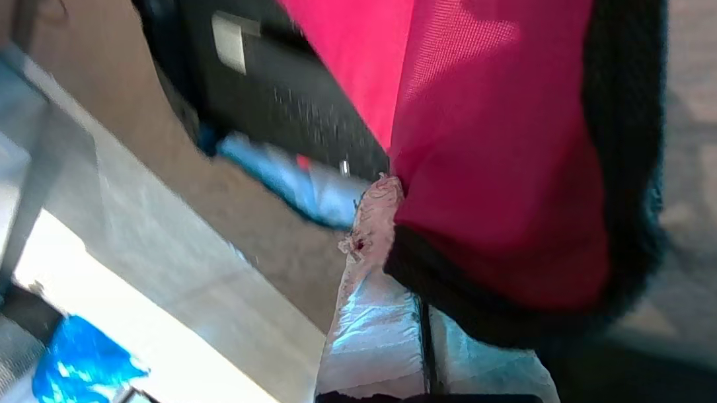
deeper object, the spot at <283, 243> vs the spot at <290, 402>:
the spot at <290, 402>
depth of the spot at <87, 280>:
4.3 ft
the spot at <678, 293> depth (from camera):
1.4 ft
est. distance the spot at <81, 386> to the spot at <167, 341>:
1.2 ft
